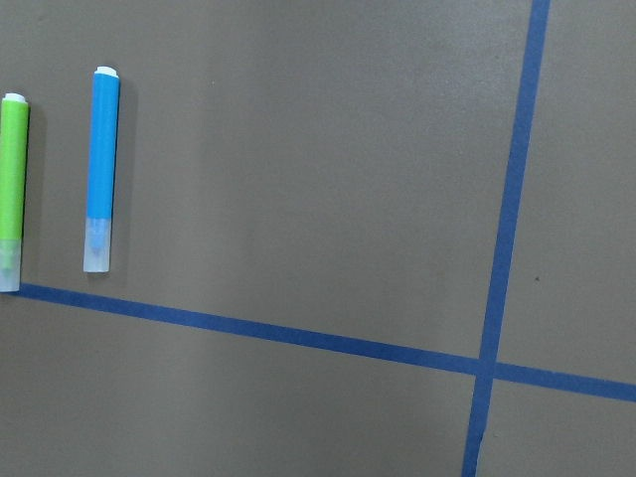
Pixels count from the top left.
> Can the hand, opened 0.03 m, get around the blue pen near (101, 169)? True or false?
True.
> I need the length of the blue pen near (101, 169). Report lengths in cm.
around 13.5 cm
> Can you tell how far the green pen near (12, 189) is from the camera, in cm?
I'd say 30.5 cm.
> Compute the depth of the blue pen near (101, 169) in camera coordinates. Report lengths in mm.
Roughly 297 mm from the viewpoint.
